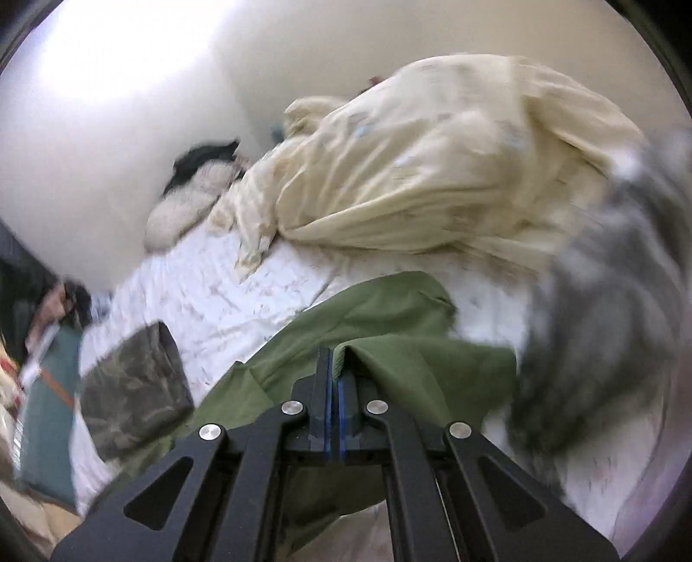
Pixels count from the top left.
* **point column 347, row 314 observed depth:** 17.0 in.
* **deeper object, point column 485, row 237 vs point column 247, row 236:** Point column 247, row 236.
* **point column 463, row 266 depth from viewpoint:** 16.6 in.
